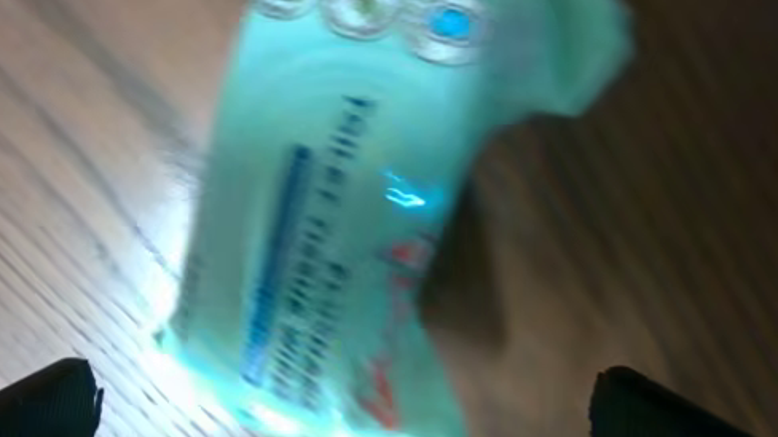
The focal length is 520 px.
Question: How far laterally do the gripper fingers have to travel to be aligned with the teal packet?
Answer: Right: 0.015 m.

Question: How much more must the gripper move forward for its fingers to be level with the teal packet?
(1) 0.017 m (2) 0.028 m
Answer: (1)

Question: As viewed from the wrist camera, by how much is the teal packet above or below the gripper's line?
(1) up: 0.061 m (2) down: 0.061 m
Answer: (1)

